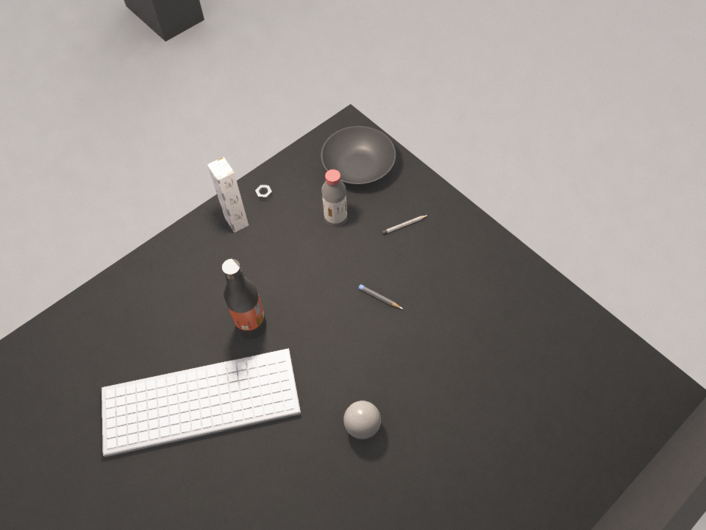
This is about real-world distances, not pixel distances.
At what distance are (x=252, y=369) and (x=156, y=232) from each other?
1412mm

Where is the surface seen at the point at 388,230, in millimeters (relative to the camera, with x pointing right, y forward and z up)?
(77, 1392, 74)

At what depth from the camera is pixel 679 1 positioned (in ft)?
10.20

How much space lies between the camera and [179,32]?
3.04 m

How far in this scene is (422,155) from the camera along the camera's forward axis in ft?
8.70

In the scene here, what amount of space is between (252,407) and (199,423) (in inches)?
3.88

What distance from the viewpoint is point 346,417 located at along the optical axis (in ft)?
3.75

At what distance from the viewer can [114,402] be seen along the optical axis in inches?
47.16

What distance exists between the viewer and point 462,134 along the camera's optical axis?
2706 mm

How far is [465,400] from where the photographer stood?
3.954ft

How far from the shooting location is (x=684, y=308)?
2.28 metres

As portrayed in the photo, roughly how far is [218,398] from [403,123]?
5.976ft

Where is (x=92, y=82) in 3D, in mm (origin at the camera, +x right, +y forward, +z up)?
(-1169, 2900, 819)

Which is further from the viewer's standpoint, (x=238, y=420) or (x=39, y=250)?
(x=39, y=250)

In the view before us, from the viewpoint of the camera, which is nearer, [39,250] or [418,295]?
[418,295]

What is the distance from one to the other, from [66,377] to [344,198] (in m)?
0.65

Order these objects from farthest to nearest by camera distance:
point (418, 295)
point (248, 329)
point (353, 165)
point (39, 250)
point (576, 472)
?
point (39, 250) > point (353, 165) > point (418, 295) > point (248, 329) > point (576, 472)
